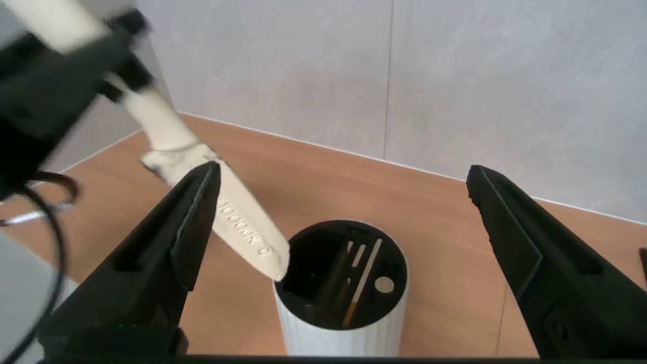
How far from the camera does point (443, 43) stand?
59.7 cm

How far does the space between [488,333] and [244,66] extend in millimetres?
810

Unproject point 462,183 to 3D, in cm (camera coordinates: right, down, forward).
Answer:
(31.6, 0.4, 73.4)

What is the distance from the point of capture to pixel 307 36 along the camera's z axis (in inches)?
28.74

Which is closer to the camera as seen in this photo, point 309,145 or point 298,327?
point 298,327

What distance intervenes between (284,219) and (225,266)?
0.499 ft

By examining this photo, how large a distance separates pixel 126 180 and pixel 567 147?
3.386 feet

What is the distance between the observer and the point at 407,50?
0.636 metres

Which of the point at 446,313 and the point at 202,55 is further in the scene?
the point at 202,55

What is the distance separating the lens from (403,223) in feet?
2.156

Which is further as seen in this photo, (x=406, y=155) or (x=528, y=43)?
(x=406, y=155)

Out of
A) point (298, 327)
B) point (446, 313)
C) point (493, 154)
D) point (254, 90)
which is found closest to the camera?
point (298, 327)

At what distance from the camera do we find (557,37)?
19.92 inches

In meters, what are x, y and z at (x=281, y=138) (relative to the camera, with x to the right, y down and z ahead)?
(-0.120, -0.131, 0.988)

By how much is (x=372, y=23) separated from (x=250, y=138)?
51.6 centimetres

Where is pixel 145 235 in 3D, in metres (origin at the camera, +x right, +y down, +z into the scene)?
(-0.045, 0.014, 0.084)

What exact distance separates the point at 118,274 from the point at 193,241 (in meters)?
0.024

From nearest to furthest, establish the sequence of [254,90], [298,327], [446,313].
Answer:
[298,327], [446,313], [254,90]

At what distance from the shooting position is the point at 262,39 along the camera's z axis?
2.626ft

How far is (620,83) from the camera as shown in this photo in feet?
1.646

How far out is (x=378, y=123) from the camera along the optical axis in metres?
0.773

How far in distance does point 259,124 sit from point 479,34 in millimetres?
641

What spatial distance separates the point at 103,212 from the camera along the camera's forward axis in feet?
2.593
